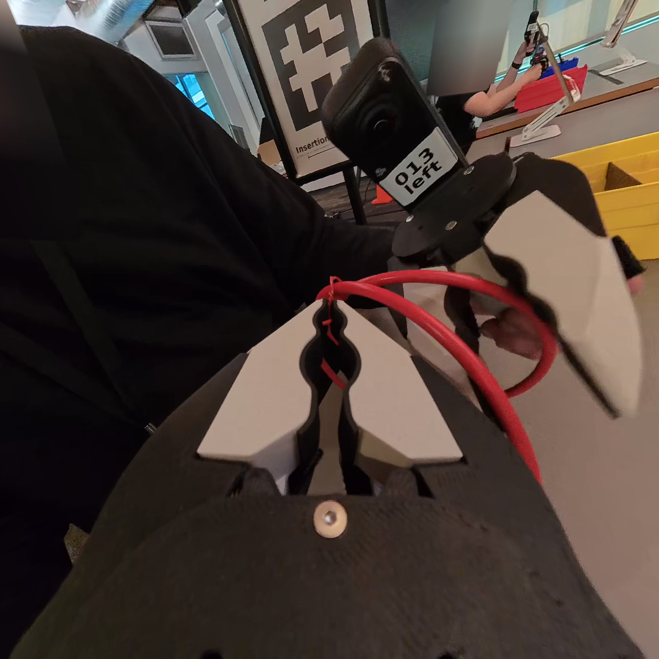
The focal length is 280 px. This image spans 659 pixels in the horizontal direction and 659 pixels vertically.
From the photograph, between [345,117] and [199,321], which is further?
[199,321]

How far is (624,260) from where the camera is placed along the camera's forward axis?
0.092m

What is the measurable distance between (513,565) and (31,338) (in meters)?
0.315

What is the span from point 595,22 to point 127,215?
5.392 m

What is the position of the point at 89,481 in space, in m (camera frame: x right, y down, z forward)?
(-0.201, 0.127, 0.231)

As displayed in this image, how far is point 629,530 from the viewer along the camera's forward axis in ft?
0.582

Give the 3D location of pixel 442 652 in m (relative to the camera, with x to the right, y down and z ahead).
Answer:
(0.015, 0.043, 0.037)

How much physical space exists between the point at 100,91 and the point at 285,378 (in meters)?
0.350

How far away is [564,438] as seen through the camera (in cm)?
23.0

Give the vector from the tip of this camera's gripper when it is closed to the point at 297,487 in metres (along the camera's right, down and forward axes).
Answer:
(-0.030, 0.160, 0.103)

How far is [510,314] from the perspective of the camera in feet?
0.485

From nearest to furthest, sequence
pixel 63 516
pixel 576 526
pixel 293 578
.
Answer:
pixel 293 578 < pixel 576 526 < pixel 63 516

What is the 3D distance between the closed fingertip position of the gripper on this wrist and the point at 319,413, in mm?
214

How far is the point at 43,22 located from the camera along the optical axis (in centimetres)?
282.9

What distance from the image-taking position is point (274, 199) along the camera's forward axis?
37.7 centimetres

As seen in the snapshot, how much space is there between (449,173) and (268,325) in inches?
10.83

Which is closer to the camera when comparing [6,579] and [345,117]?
[345,117]

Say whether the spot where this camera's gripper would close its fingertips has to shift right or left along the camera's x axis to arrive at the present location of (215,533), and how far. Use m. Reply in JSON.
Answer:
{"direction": "left", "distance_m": 0.020}

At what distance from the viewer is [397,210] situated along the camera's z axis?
3136 millimetres

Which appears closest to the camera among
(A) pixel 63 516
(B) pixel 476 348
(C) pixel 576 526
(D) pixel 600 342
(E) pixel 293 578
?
(E) pixel 293 578

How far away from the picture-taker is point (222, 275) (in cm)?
31.6

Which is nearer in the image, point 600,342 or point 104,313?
point 600,342

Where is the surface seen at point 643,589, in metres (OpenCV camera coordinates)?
(0.179, 0.148, 0.158)

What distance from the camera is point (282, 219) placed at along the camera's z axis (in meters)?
0.388

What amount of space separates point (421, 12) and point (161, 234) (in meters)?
3.837

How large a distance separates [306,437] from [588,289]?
0.312 ft

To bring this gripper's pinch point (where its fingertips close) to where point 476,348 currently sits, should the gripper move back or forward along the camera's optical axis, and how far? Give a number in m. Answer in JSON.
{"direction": "back", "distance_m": 0.034}
